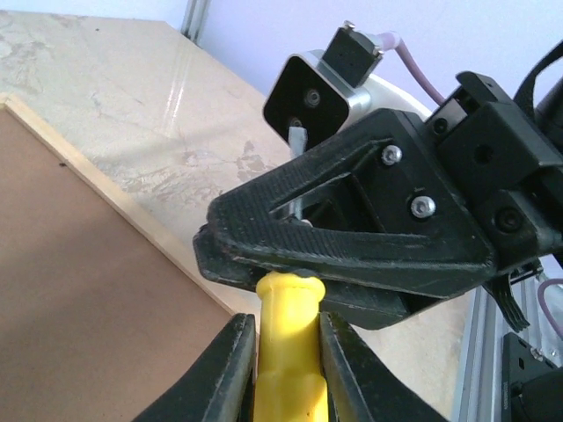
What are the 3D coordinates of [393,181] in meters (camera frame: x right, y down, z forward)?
(0.037, -0.010, 0.116)

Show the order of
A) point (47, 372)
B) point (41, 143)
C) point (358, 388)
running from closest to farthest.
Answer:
1. point (358, 388)
2. point (47, 372)
3. point (41, 143)

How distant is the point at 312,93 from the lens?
6.47 inches

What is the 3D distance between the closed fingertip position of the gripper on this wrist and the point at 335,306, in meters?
0.026

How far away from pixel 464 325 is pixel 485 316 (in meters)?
0.048

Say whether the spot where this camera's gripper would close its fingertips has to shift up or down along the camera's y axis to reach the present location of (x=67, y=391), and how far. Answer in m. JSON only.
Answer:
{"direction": "down", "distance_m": 0.069}

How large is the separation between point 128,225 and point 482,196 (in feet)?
0.858

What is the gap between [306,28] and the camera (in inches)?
23.43

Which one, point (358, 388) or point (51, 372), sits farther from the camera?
point (51, 372)

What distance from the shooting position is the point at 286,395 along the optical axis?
7.8cm

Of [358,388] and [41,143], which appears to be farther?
[41,143]

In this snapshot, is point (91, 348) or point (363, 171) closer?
point (363, 171)

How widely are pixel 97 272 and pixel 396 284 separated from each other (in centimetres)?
22.2

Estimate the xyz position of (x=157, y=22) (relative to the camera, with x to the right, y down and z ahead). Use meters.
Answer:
(-0.235, -0.358, 0.642)

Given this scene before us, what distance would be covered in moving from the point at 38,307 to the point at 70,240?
5.5cm

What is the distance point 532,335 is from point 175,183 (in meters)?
0.479

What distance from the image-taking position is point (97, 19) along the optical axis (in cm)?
54.2

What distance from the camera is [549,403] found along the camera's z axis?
0.304m

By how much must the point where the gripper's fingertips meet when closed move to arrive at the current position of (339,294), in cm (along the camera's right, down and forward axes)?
(1.7, -0.7, 1.8)

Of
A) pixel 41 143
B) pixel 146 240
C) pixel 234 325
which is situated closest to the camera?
pixel 234 325

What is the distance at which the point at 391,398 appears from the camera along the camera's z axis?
0.054m

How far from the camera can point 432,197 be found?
0.355 ft

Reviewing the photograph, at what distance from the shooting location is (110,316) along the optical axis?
0.230 m

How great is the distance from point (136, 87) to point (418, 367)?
46.7 centimetres

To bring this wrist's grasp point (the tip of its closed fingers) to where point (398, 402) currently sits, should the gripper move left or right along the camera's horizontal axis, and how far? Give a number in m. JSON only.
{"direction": "right", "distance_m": 0.017}

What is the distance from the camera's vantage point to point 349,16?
55.3 centimetres

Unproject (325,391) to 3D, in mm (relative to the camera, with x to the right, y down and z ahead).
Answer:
(10, 43, 81)
